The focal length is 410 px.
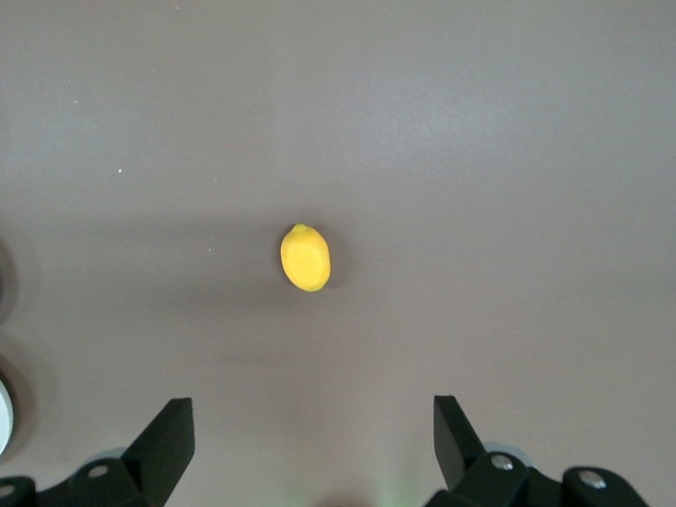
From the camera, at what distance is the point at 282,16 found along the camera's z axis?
1.662 feet

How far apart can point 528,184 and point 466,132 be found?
0.11 m

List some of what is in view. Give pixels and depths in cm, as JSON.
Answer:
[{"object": "lemon", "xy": [304, 259], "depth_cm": 51.5}]

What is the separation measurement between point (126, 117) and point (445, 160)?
427 mm

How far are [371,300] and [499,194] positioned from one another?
0.739 feet

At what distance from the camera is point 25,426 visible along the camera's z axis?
0.65m

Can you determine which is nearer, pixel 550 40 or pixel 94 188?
pixel 550 40

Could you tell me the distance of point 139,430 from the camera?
2.101 feet

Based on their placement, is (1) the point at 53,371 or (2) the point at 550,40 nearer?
(2) the point at 550,40

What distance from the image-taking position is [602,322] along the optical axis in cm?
57.7

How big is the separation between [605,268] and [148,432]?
2.004ft

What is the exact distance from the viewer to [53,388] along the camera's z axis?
62.9 centimetres

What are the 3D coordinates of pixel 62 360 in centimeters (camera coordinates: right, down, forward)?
(-42.4, 16.1, 61.8)

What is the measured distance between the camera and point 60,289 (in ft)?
1.95

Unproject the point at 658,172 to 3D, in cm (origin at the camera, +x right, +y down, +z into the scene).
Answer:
(41.7, -10.8, 53.1)

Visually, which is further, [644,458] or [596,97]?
[644,458]

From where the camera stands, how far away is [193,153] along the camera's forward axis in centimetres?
54.7

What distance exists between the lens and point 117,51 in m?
0.52
